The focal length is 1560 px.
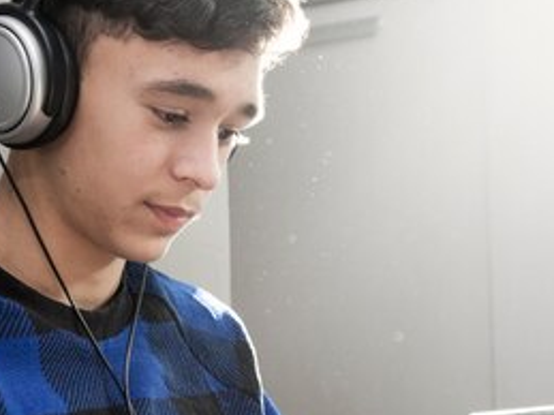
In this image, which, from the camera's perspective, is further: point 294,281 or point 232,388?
point 294,281

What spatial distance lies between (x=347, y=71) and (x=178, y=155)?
221 cm

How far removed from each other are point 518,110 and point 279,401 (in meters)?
0.83

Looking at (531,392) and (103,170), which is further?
(531,392)

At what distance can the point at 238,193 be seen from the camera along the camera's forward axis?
11.1 feet

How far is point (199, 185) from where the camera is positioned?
1035 millimetres

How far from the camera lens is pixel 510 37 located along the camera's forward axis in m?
3.01

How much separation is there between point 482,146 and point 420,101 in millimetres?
162

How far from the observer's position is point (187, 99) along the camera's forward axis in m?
1.03

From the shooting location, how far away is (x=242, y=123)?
1.09 m

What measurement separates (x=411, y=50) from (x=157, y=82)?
2.15 meters

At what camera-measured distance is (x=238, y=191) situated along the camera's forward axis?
11.1 feet

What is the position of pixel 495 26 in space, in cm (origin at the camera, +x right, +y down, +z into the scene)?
(42, -35, 303)

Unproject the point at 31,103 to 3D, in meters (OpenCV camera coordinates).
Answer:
(-0.15, -0.06, 0.99)

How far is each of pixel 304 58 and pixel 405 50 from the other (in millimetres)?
240

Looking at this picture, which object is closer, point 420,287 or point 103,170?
point 103,170

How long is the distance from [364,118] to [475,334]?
0.50m

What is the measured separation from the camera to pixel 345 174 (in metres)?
3.22

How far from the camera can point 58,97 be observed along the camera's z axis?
1.01 metres

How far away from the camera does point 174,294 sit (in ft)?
3.88

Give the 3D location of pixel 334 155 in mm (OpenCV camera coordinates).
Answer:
(119, -108, 3236)
